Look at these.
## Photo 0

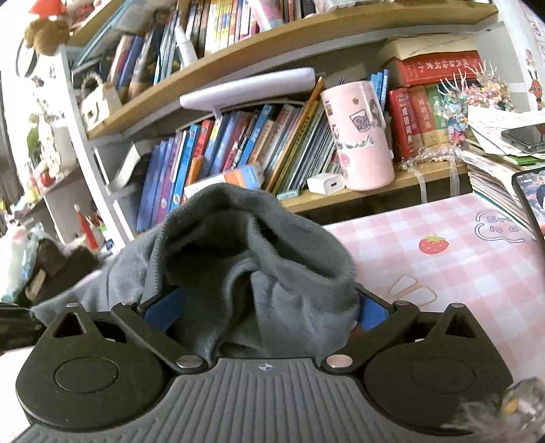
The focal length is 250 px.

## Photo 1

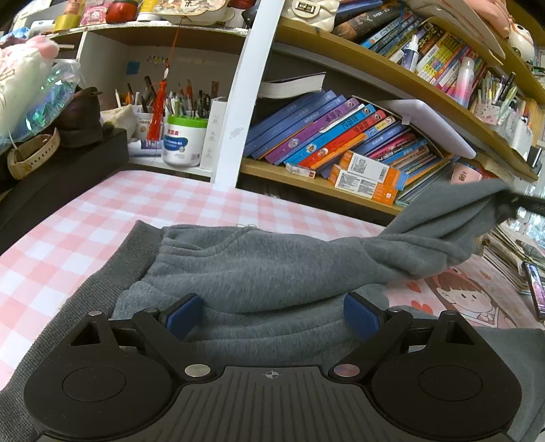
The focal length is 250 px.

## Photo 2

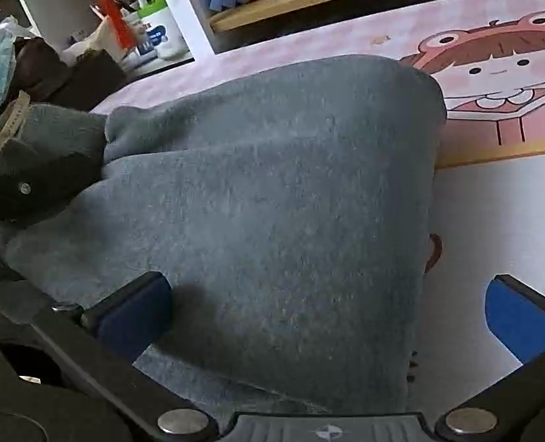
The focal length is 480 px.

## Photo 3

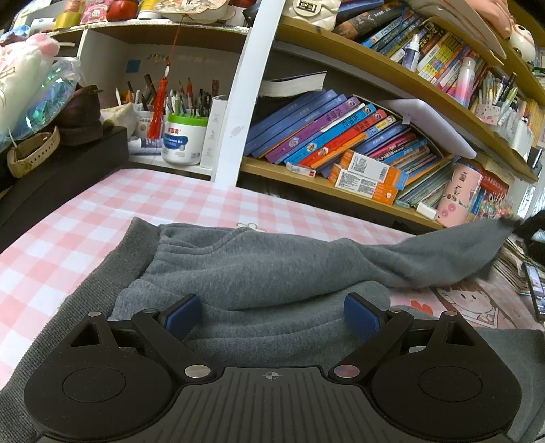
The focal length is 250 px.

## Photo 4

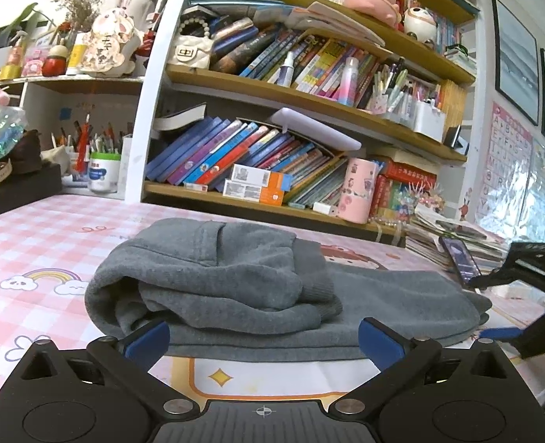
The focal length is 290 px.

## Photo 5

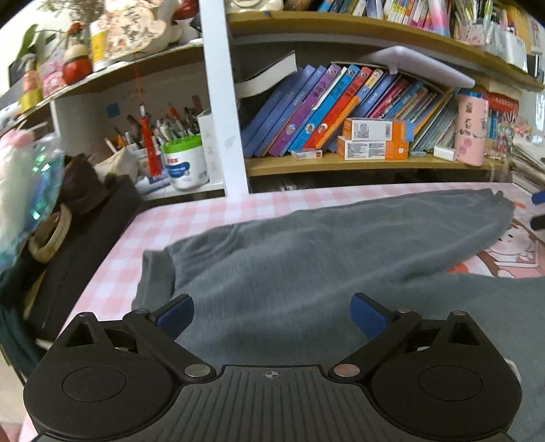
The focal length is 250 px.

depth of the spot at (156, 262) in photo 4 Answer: 6.3 in, roughly.
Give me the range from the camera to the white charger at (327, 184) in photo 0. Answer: It's roughly 15.5 in from the lens.
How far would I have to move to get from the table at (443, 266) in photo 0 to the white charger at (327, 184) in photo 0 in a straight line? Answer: roughly 9.0 in
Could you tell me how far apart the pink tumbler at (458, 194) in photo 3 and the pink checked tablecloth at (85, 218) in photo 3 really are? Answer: Roughly 27.9 in.
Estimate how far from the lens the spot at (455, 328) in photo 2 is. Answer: Close to 6.8 in.
